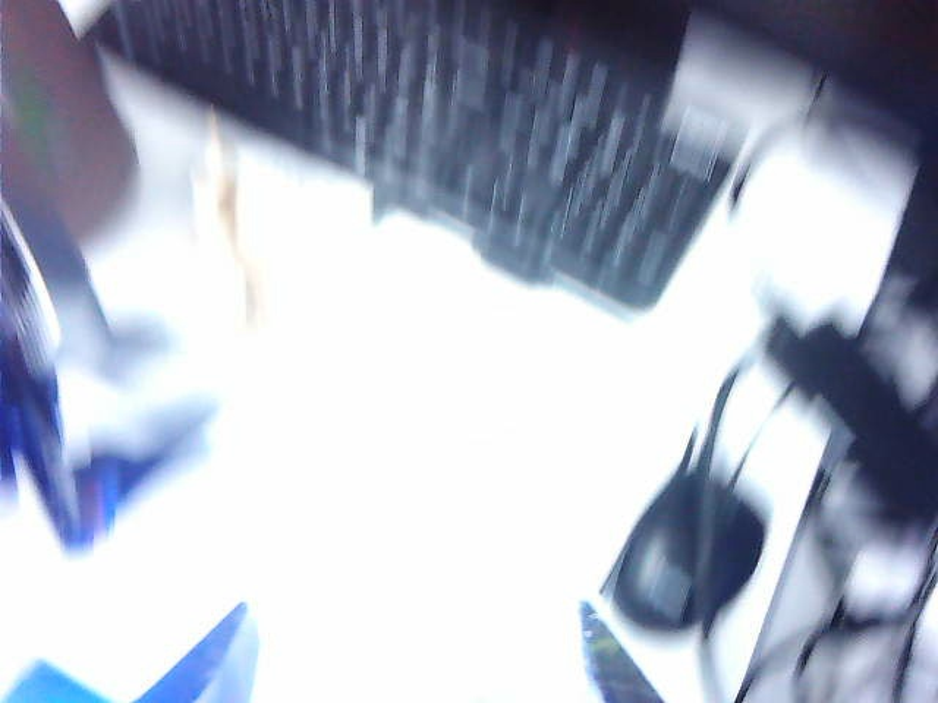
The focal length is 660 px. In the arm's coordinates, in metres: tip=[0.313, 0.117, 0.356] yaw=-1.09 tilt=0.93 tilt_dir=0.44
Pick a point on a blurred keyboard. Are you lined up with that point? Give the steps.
Blurred keyboard: at (484, 147)
Spot straight below the gripper: (432, 614)
Offset right in the picture ~ 0.020 m
Offset up in the picture ~ 0.276 m
Picture right, in the arm's axes = (cos(yaw), sin(yaw)) = (cos(-1.09), sin(-1.09)) = (0.462, -0.887)
Picture up, in the arm's axes = (-sin(yaw), cos(yaw)) = (0.887, 0.462)
Move = offset right * picture right + offset up * picture up = 0.020 * (0.462, -0.887) + 0.276 * (0.887, 0.462) = (0.254, 0.110) m
New position = tip + move = (0.313, 0.117) + (0.254, 0.110) = (0.567, 0.227) m
Distance to move = sqrt(0.254**2 + 0.110**2) = 0.277 m
Lined up (within 0.02 m)? 0.277 >= 0.02, so no
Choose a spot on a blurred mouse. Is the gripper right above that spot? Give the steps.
Blurred mouse: at (689, 557)
Spot straight below the gripper: (432, 614)
Offset right in the picture ~ 0.126 m
Offset up in the picture ~ 0.029 m
Picture right, in the arm's axes = (cos(yaw), sin(yaw)) = (cos(-1.09), sin(-1.09)) = (0.462, -0.887)
Picture up, in the arm's axes = (-sin(yaw), cos(yaw)) = (0.887, 0.462)
Move = offset right * picture right + offset up * picture up = 0.126 * (0.462, -0.887) + 0.029 * (0.887, 0.462) = (0.084, -0.098) m
New position = tip + move = (0.313, 0.117) + (0.084, -0.098) = (0.397, 0.019) m
Distance to move = sqrt(0.084**2 + (-0.098)**2) = 0.129 m
Lined up (within 0.02 m)? 0.129 >= 0.02, so no
